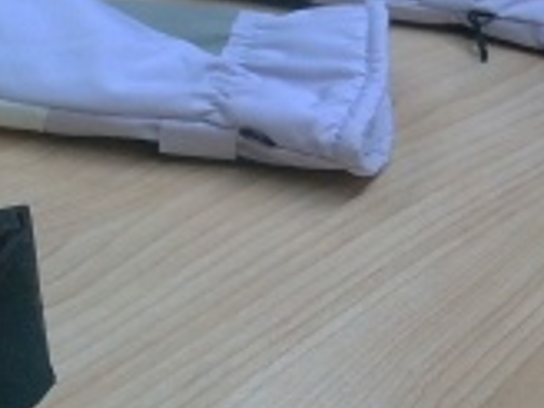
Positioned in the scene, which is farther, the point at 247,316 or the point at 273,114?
the point at 273,114

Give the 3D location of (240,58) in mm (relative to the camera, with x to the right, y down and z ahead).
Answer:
(-11, -53, 265)

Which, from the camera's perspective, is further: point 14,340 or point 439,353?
point 439,353

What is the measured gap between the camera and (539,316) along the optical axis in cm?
19.5

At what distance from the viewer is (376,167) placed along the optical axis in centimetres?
23.8

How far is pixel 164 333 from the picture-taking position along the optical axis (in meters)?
0.186

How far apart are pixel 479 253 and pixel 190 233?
89 millimetres

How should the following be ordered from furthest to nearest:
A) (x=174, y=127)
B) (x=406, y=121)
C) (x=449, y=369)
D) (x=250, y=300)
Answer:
(x=406, y=121) → (x=174, y=127) → (x=250, y=300) → (x=449, y=369)

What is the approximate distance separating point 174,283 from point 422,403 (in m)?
0.076

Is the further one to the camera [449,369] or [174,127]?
[174,127]

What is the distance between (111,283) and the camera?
0.665 feet

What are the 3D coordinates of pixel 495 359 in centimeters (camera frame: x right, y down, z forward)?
(5.8, 4.0, 18.1)

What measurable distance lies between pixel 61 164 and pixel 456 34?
0.748 feet

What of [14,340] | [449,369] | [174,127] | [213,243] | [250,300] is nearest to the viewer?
[14,340]

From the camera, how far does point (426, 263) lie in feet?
0.702

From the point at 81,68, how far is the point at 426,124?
0.445 feet

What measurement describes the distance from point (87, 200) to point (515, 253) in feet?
0.449

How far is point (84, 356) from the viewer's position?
0.179m

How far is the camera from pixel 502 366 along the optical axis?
0.179 metres

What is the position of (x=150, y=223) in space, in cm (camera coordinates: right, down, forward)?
(-3.7, 0.6, 22.7)

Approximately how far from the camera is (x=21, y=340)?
0.278 ft

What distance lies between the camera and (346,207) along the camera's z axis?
0.239 m

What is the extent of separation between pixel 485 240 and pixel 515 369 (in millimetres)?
57
